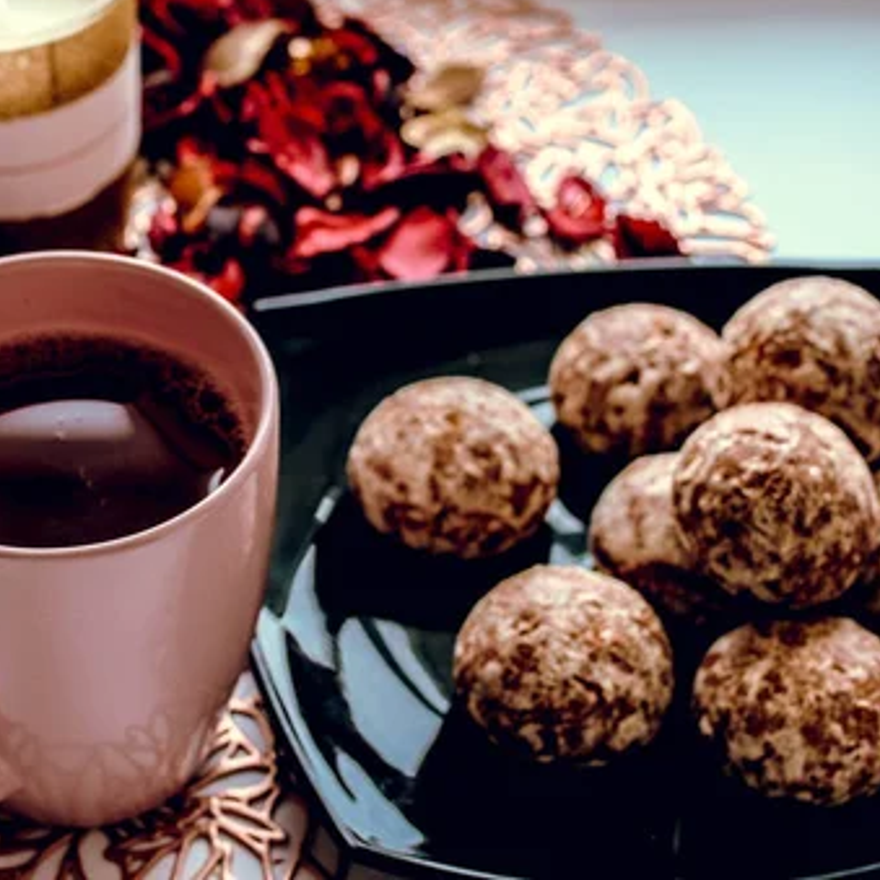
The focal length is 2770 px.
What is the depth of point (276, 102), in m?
0.752
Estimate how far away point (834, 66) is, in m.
0.804
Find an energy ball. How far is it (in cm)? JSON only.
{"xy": [564, 665], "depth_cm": 56.9}
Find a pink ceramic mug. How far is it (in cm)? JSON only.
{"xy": [42, 621], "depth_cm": 51.7}
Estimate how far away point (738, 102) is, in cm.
78.6
